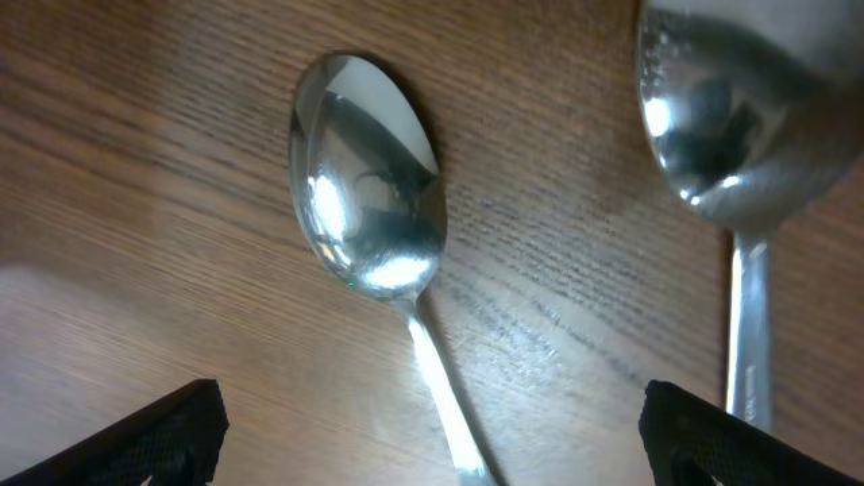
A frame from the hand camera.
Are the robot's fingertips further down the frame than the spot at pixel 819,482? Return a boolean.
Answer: false
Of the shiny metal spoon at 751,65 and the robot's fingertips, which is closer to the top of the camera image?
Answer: the shiny metal spoon at 751,65
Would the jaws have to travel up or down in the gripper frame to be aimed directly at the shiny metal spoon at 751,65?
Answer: up
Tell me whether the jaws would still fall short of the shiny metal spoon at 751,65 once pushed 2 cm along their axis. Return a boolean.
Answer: true
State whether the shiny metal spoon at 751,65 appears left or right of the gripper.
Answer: right
